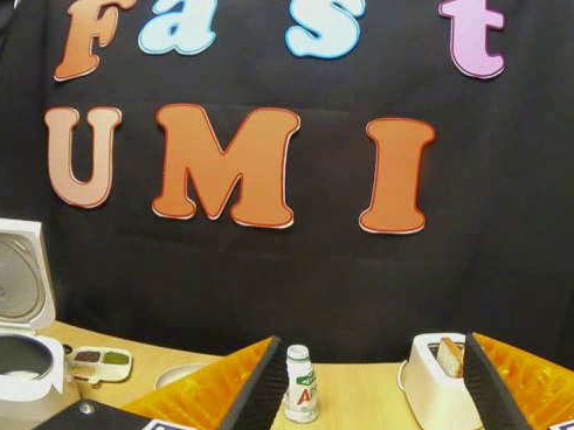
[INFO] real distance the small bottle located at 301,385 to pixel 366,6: 91.6 cm.
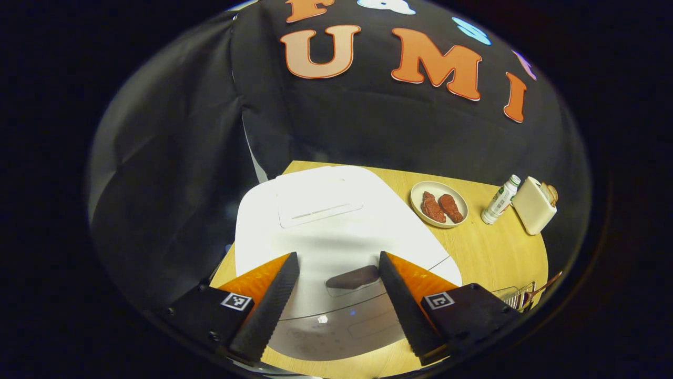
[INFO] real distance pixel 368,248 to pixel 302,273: 7.8 cm.
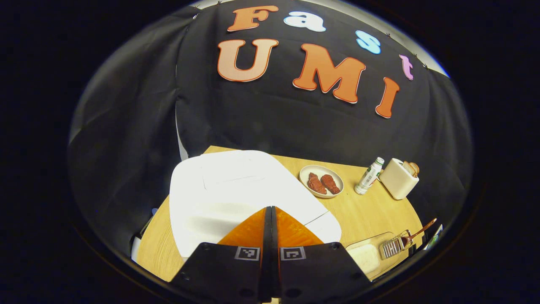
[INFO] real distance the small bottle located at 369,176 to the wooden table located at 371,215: 16.5 cm.
